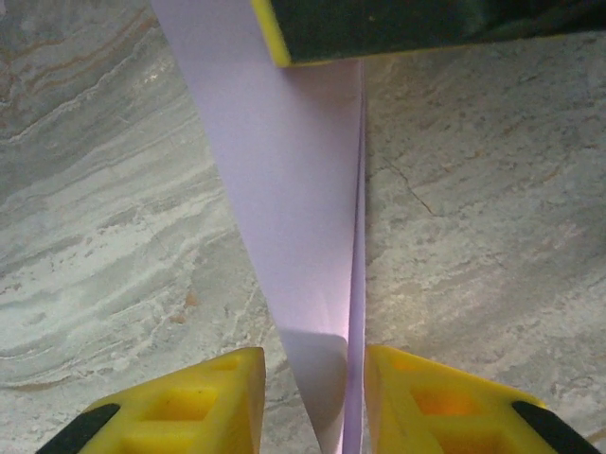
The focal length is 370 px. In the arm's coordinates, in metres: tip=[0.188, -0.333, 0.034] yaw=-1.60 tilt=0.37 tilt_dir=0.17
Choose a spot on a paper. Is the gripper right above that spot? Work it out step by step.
Paper: at (285, 131)
Where the gripper would land: (317, 339)
Offset right in the image: about -0.009 m
Offset up in the image: about 0.061 m
Image right, in the arm's axes = (cos(yaw), sin(yaw)) = (cos(-1.60), sin(-1.60)) = (-0.029, -1.000)
Image up, in the arm's axes = (-sin(yaw), cos(yaw)) = (1.000, -0.029)
Move = offset right * image right + offset up * image up = -0.009 * (-0.029, -1.000) + 0.061 * (1.000, -0.029) = (0.061, 0.007) m
New position = tip + move = (0.188, -0.333) + (0.061, 0.007) = (0.249, -0.326) m
Length of the move = sqrt(0.061^2 + 0.007^2) = 0.061 m
Lined up (within 0.02 m)? 0.061 >= 0.02, so no
